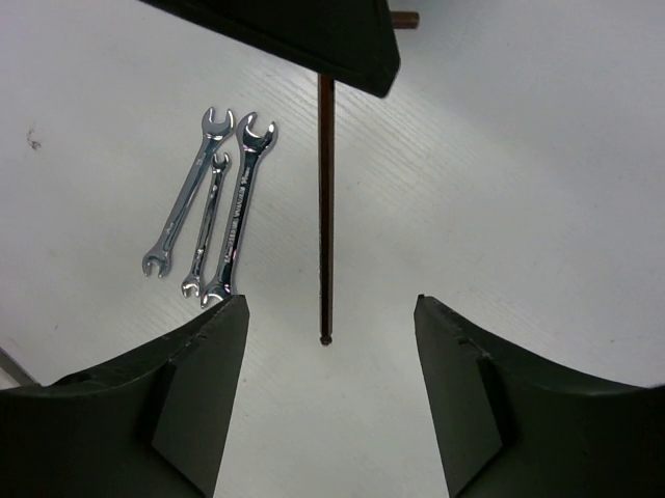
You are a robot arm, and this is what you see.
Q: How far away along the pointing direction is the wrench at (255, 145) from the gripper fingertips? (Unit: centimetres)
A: 16.9
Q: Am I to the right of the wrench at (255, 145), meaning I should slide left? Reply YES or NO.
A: YES
